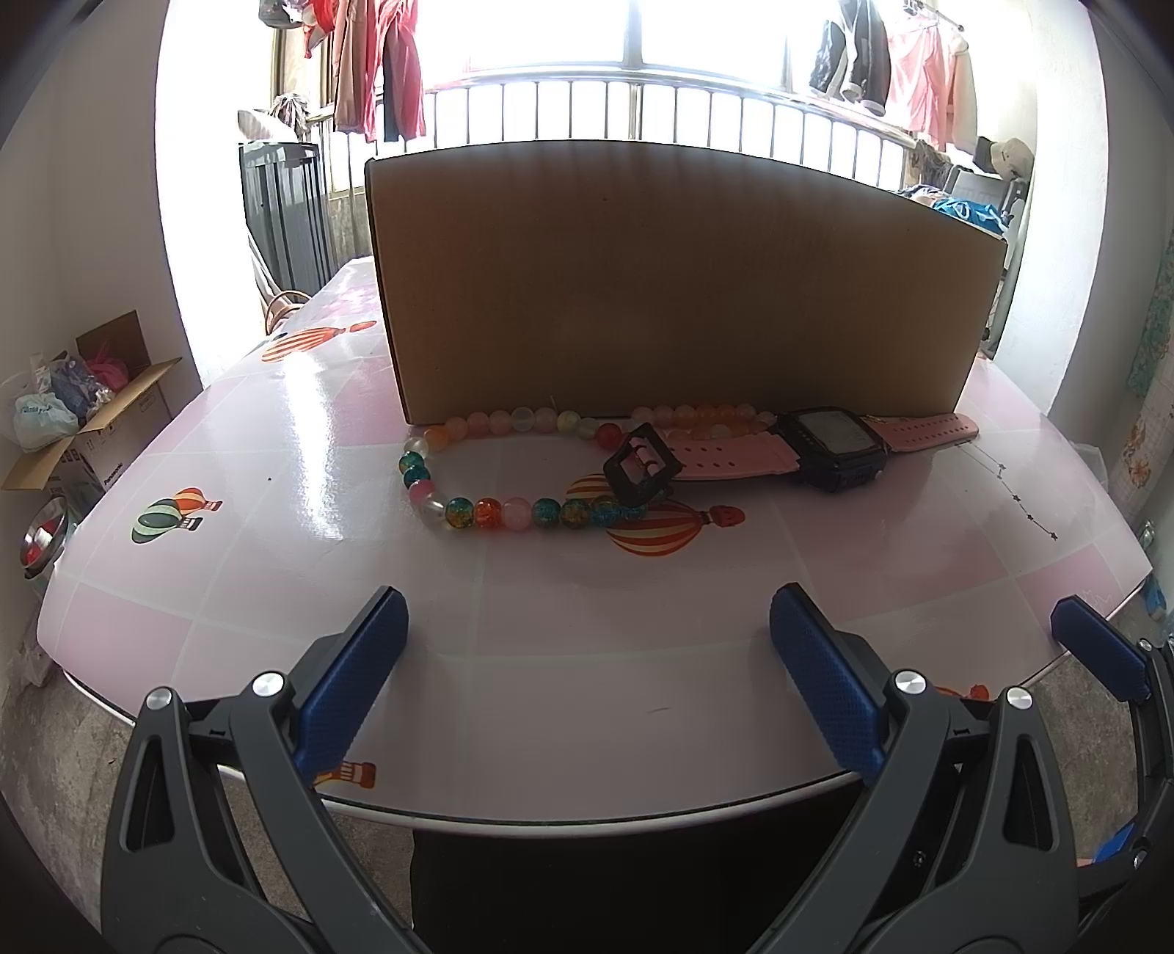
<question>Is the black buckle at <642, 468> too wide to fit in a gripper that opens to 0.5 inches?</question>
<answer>Yes</answer>
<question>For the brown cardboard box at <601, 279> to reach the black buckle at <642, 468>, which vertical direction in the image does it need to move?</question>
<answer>Down</answer>
